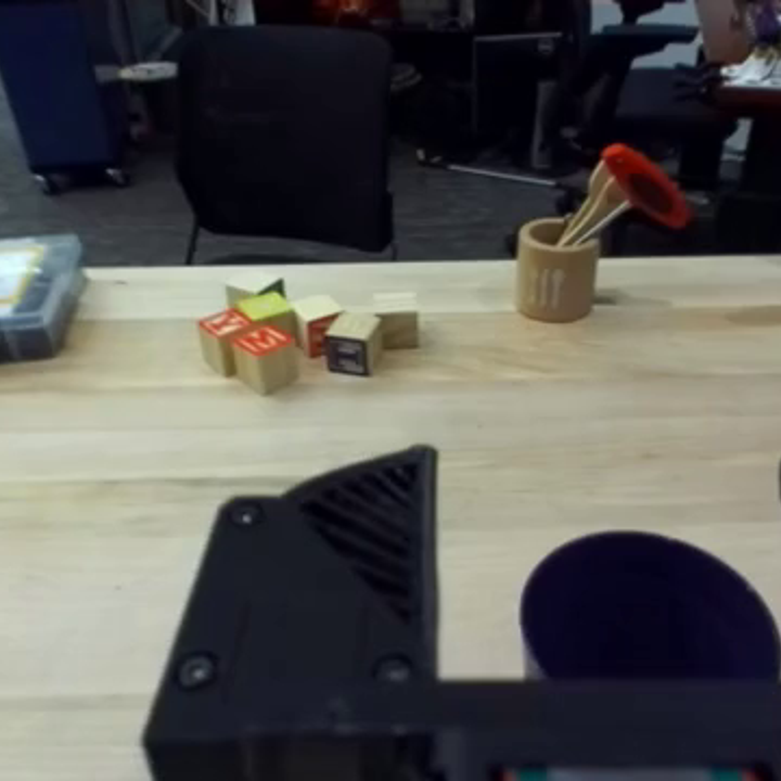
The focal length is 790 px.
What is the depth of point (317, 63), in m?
1.426
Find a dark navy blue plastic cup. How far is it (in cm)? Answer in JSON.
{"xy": [638, 608], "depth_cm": 26.7}
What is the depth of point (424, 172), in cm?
321.6
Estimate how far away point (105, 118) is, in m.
3.043
